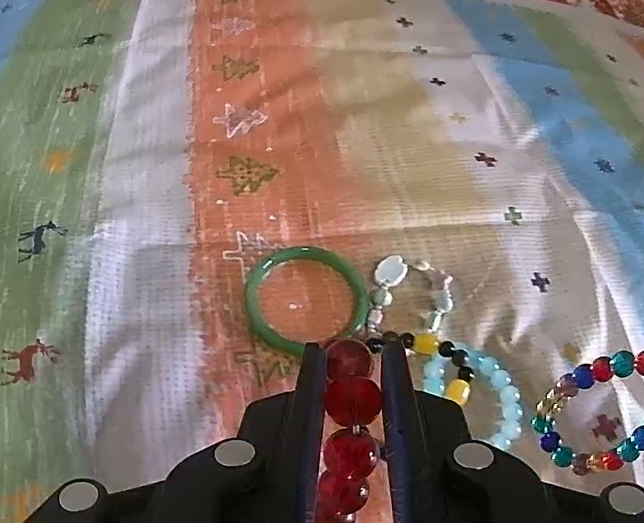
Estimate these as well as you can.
Who's closer to the camera, the point at 312,308 or the point at 516,57? Format: JSON
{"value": "point at 312,308"}

Estimate the camera's range to the point at 224,34. Answer in cm. Format: JSON
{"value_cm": 44.9}

Any idea how far the point at 224,34 is from the point at 591,117, in cm? Format: JSON
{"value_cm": 39.2}

How much distance separates the camera from the point at 224,30, in cm? Format: JSON
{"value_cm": 45.3}

How far apart, point to point, are the point at 0,188 and the point at 312,308, in cm? Format: JSON
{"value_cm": 23.7}

